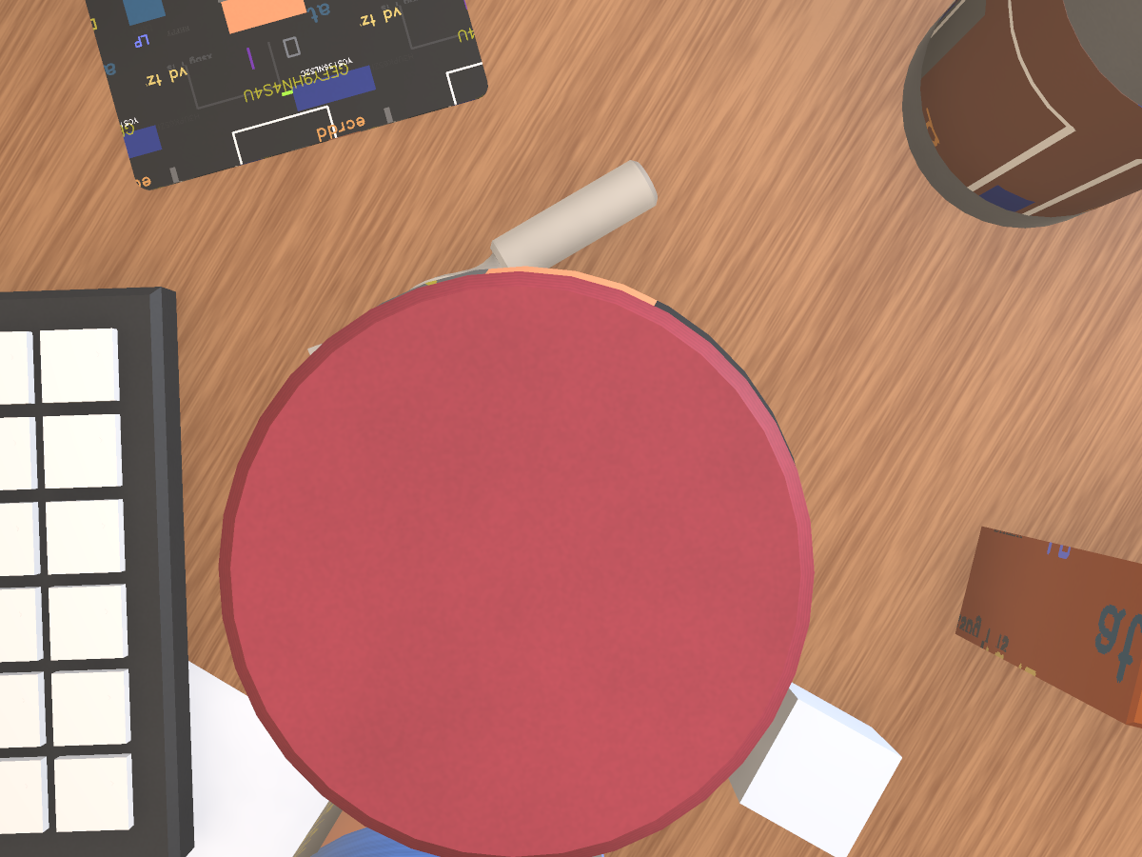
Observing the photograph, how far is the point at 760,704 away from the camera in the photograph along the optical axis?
0.14 metres

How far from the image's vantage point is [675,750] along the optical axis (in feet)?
0.46

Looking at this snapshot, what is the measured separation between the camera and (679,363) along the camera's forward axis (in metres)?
0.14

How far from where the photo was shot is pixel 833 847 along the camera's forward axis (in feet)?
0.83

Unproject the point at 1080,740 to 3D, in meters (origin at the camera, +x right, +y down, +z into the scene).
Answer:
(0.120, 0.073, 0.280)

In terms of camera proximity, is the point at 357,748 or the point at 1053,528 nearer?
the point at 357,748

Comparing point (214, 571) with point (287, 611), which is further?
point (214, 571)

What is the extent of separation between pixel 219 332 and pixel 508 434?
0.16m

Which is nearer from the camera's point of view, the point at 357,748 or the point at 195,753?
the point at 357,748

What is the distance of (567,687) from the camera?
13.9 centimetres

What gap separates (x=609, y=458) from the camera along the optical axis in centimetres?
13.9

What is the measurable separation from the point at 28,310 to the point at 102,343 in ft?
0.06

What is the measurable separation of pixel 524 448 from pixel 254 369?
15.7 centimetres

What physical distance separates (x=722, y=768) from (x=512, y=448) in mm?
45

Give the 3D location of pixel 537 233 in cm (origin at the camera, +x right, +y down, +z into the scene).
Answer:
(-0.8, -4.4, 26.8)

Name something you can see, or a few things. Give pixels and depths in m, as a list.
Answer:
- block (816, 772): 0.254 m

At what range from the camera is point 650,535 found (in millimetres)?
139

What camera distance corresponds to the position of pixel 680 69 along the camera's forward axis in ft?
0.92
